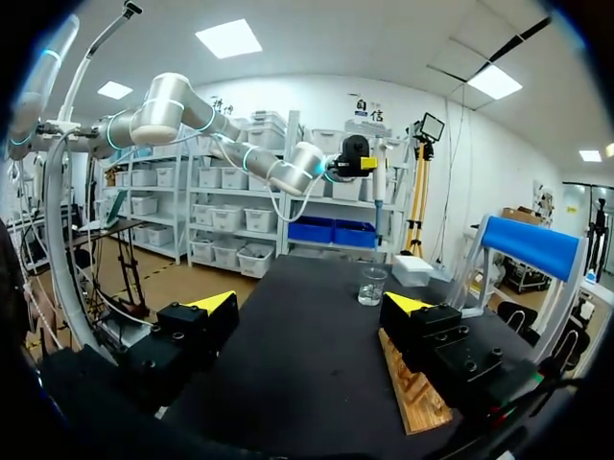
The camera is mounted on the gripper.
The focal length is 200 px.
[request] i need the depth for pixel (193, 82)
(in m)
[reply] 2.18m
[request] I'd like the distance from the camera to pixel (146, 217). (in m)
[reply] 2.14m
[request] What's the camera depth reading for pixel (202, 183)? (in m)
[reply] 2.04m
